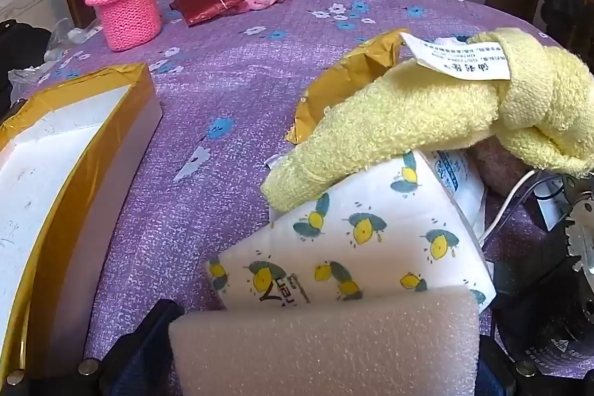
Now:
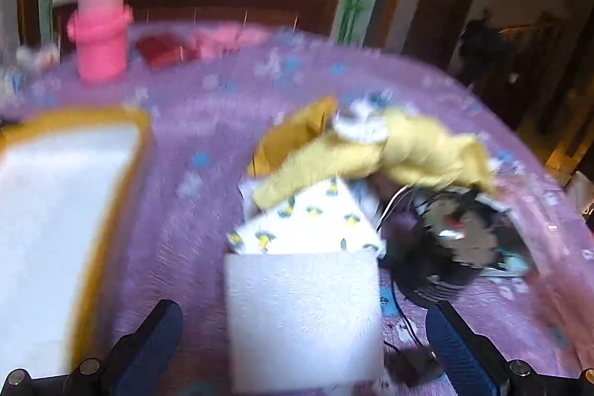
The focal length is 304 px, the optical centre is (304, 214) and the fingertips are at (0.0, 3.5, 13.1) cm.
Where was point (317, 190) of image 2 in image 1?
[375, 178]
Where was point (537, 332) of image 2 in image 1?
out of view
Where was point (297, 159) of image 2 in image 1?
[339, 117]
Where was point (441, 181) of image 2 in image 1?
[585, 166]
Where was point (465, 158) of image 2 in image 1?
out of view
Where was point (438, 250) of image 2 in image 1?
[580, 298]
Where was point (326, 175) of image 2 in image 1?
[393, 148]
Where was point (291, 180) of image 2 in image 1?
[326, 157]
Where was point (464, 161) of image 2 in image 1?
out of view
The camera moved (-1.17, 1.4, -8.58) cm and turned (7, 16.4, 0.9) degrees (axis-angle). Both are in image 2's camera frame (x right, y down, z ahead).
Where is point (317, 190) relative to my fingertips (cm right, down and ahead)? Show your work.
In image 1: (375, 178)
Lens distortion: small
Corrected for the turn = (375, 178) rotated by (-7, -16.4, -0.9) degrees = (286, 216)
Disparity in x = 286 − 317 = -31 px
Pixels from centre = 286 − 304 = -18 px
Depth = (focal length × move right − pixels from centre × move ahead) / disparity = (304 × (-1.17) − (-18) × (-8.58)) / (-31) = (-355.68 − 154.44) / (-31) = -510.12 / (-31) = 16.5 cm
Right of the camera = (x − centre x) × depth / focal length = (317 − 304) × 16.5 / 304 = 0.7 cm
Down from the camera = (y − centre y) × depth / focal length = (190 − 214) × 16.5 / 304 = -1.3 cm
Offset = (right, down, depth) − fingertips = (0.7, -1.3, 16.5) − (0.0, 3.5, 13.1) = (0.7, -4.8, 3.4) cm
Between the fingers? no
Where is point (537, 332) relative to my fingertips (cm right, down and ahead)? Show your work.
In image 1: out of view, so can't triangulate
Depth by eye ≈ 18.4 cm
Right of the camera ≈ 19.6 cm
Down from the camera ≈ 9.9 cm
Offset = (right, down, depth) − fingertips = (19.6, 9.9, 18.4) − (0.0, 3.5, 13.1) = (19.6, 6.4, 5.3) cm
Between the fingers? no
